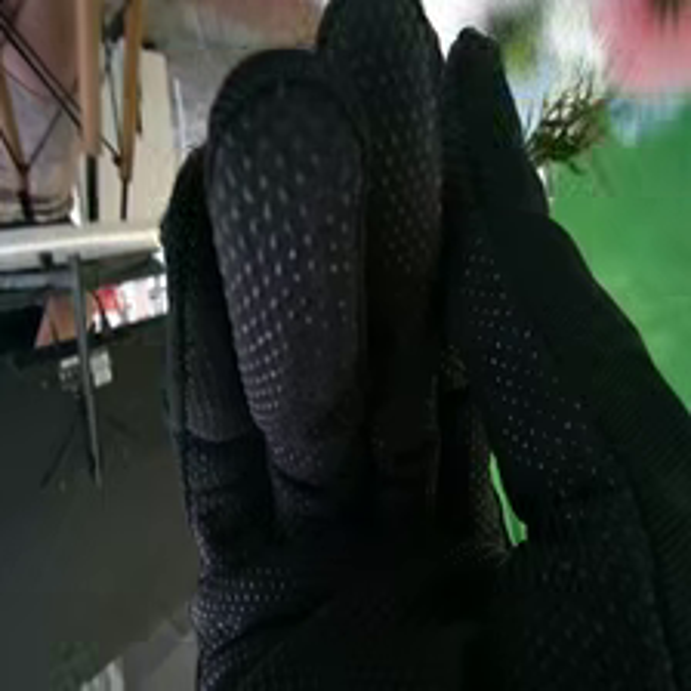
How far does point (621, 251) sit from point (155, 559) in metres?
1.343

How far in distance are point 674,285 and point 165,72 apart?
2419 millimetres

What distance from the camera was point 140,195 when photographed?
75.84 inches

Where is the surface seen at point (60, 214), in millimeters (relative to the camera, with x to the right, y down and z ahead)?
(-759, -191, 907)

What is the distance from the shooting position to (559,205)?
1124 millimetres

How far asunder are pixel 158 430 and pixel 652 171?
1.365 m

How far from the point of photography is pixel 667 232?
100.3 cm

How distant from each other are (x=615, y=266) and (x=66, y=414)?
56.05 inches

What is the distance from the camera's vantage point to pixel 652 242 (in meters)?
1.021

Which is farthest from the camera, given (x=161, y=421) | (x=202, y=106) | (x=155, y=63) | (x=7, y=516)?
(x=202, y=106)

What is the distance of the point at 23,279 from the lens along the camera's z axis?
58.2 centimetres

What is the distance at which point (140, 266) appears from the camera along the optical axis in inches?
29.35

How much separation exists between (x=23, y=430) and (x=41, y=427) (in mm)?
23

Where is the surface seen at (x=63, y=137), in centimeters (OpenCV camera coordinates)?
(-71.6, -29.1, 86.5)

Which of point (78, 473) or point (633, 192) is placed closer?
point (78, 473)

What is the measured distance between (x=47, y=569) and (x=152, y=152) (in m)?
1.722

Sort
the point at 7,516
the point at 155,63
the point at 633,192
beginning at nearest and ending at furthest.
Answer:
the point at 7,516, the point at 633,192, the point at 155,63

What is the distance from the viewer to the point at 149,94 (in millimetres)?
1980

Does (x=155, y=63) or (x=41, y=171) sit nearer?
(x=41, y=171)

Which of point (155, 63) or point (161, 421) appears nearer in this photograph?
point (161, 421)

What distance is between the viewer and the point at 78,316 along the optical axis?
23.12 inches

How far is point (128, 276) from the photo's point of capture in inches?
28.71

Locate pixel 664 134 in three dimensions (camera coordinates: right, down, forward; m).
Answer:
(0.897, -0.335, 0.983)
